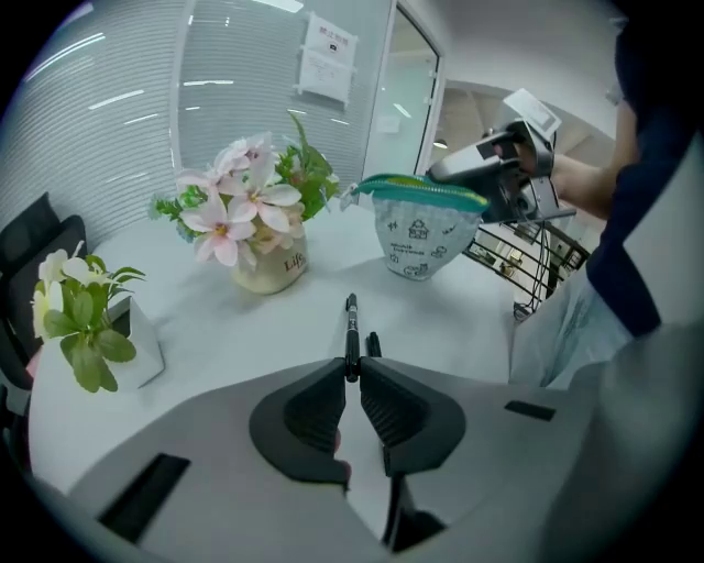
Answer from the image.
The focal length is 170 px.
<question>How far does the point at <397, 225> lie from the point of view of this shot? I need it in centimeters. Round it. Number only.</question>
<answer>21</answer>
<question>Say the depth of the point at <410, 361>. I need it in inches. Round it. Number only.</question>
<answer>7</answer>
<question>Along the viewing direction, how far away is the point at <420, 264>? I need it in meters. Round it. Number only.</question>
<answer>0.24</answer>
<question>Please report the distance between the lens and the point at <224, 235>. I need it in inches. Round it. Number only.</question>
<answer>5</answer>
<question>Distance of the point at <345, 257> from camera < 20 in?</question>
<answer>yes</answer>
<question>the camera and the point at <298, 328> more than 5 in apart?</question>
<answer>yes</answer>
